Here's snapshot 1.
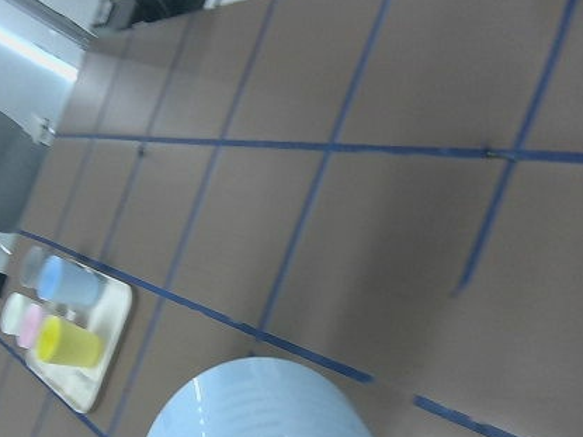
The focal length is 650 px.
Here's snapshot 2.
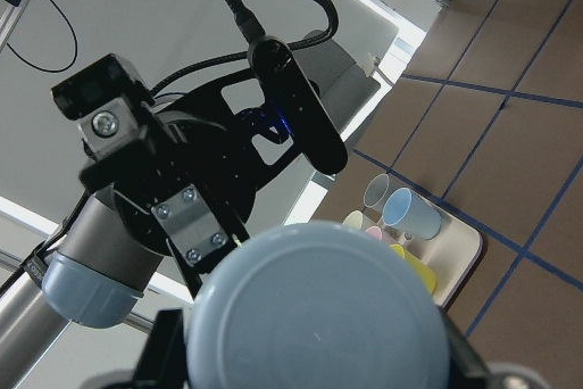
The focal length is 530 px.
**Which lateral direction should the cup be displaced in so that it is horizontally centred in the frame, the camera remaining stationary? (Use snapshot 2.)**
Left.

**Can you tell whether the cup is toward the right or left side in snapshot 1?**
Left.

